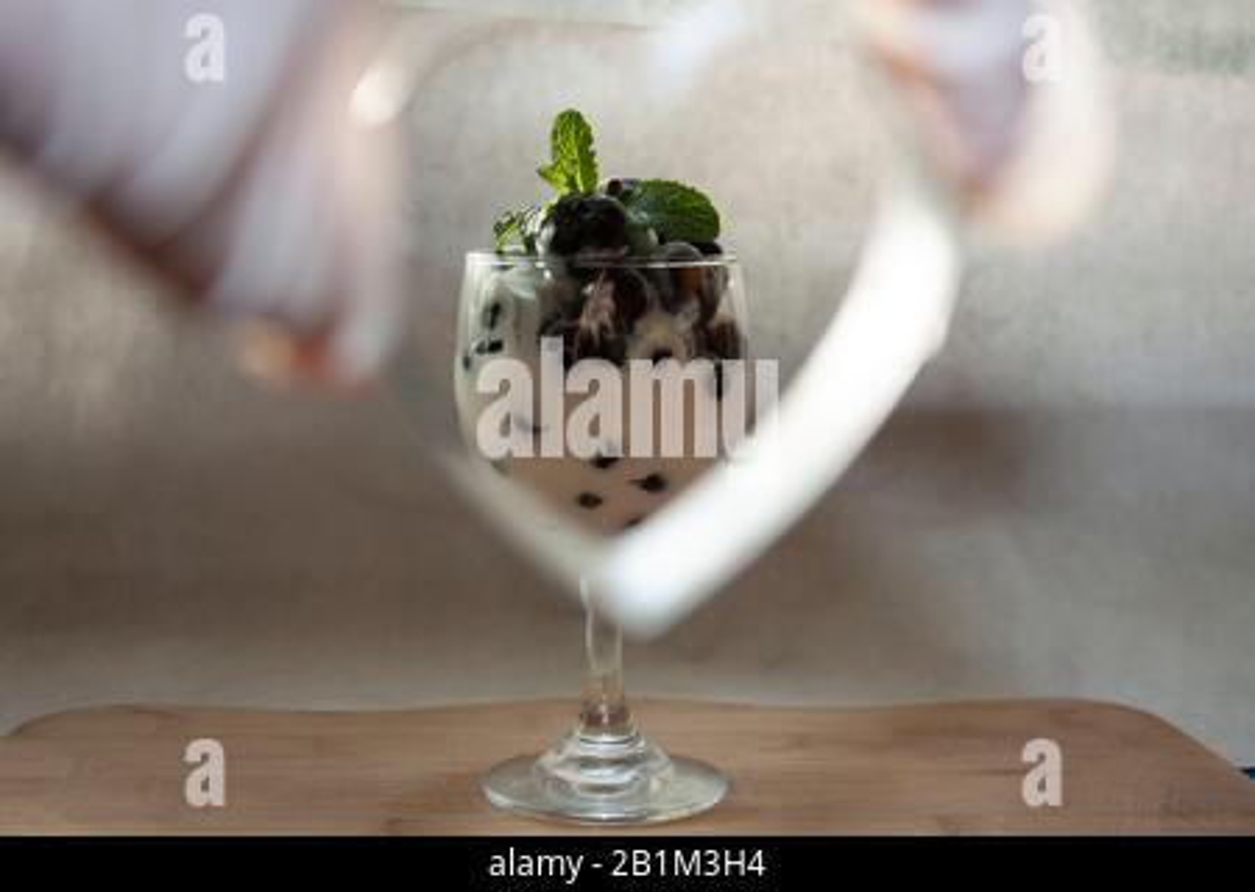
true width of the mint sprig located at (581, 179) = 5 cm.
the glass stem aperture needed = 1 cm.
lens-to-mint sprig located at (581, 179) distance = 68 cm.
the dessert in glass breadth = 7 cm.
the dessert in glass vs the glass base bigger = The dessert in glass.
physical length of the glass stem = 4 cm.
